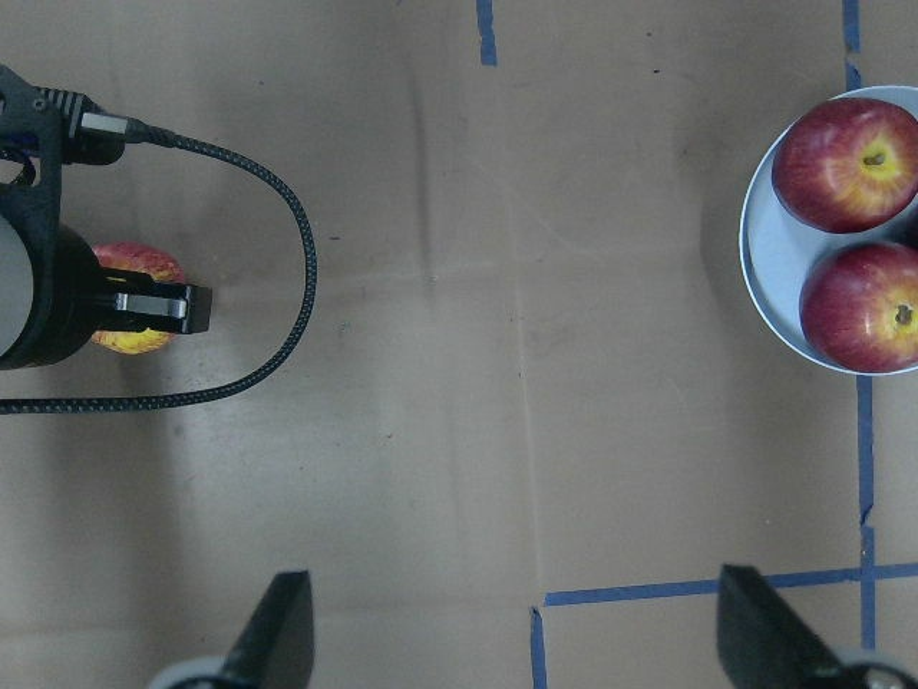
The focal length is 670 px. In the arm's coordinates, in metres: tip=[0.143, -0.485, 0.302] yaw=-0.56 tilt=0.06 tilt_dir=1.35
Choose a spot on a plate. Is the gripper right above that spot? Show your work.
Plate: at (779, 247)
Where the gripper would land: (492, 410)
Offset right in the picture ≈ 0.191 m
Offset up in the picture ≈ 0.106 m
Picture right, in the arm's axes = (cos(yaw), sin(yaw)) = (cos(-0.56), sin(-0.56)) = (0.847, -0.531)
Picture up, in the arm's axes = (-sin(yaw), cos(yaw)) = (0.531, 0.847)
Move = offset right × picture right + offset up × picture up = 0.191 × (0.847, -0.531) + 0.106 × (0.531, 0.847) = (0.218, -0.012) m
New position = tip + move = (0.143, -0.485) + (0.218, -0.012) = (0.361, -0.497) m
Length of the move = √(0.218² + (-0.012)²) = 0.218 m
Lined up (within 0.02 m)? 0.218 ≥ 0.02, so no
